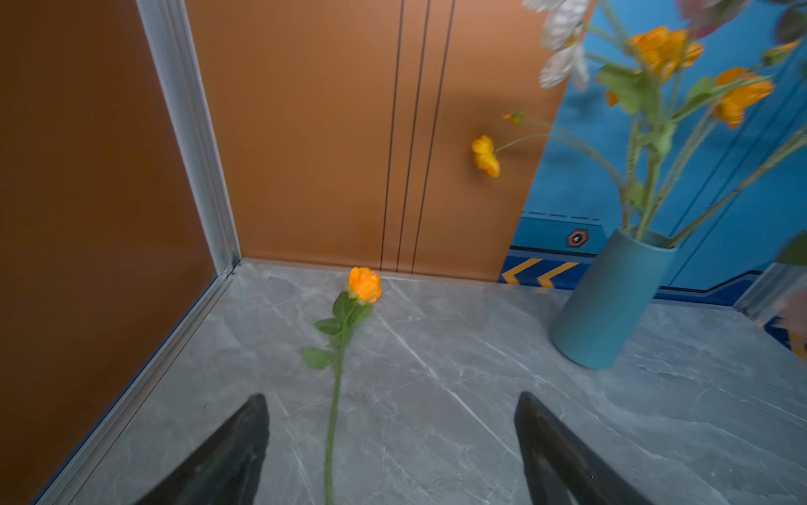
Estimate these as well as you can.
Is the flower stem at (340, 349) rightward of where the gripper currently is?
No
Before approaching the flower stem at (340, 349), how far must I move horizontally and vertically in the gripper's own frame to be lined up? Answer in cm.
Left 8.0 cm, then down 24.9 cm
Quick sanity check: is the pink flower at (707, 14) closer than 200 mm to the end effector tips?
No
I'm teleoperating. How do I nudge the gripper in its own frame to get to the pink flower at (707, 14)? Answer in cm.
Right 22.1 cm, then up 13.4 cm, then forward 17.8 cm
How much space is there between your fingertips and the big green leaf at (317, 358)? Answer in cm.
About 37.6 cm
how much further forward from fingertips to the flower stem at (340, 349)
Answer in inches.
About 10.7 in
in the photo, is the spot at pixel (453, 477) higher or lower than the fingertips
Lower
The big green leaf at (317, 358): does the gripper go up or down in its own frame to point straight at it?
Down
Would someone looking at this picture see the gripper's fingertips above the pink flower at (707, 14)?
No
